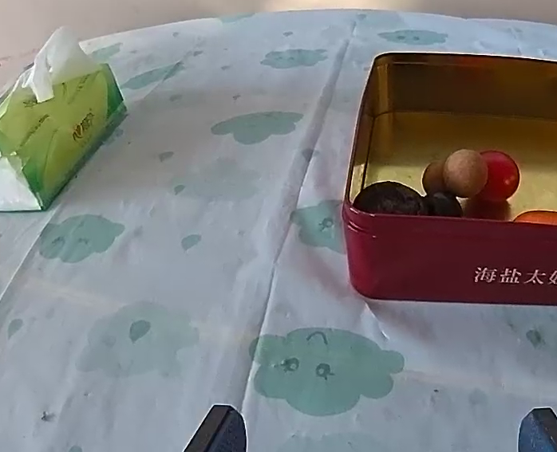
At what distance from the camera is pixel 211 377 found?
21.3 centimetres

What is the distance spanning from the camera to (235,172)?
327 mm

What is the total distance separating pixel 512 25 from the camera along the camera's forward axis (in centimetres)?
47.2

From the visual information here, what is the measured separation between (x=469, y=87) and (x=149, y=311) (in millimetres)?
256

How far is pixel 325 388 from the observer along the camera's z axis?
0.198m

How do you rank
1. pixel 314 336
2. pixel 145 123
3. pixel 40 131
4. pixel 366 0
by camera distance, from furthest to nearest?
1. pixel 366 0
2. pixel 145 123
3. pixel 40 131
4. pixel 314 336

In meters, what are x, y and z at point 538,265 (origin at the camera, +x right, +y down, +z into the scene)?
(0.111, 0.016, 0.190)

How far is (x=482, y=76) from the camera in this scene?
312 mm

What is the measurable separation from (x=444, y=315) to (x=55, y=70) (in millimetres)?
329

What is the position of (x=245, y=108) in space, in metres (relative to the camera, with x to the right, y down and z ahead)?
(-0.029, -0.095, 0.394)

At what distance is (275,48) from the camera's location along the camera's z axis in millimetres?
484

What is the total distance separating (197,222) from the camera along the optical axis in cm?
29.6

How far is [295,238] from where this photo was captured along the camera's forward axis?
0.883 feet

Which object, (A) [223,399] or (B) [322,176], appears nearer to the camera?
(A) [223,399]

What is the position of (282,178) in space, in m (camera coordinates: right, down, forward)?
(0.002, -0.030, 0.312)

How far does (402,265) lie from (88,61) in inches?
12.26

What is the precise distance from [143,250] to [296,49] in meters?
0.280

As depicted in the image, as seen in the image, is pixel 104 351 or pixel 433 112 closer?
pixel 104 351

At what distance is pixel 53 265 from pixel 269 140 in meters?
0.170

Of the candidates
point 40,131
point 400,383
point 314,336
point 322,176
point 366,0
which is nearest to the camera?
point 400,383

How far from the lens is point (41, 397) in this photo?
22.1 centimetres

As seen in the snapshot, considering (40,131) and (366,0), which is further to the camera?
(366,0)

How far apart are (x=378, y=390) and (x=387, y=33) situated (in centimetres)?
40.0
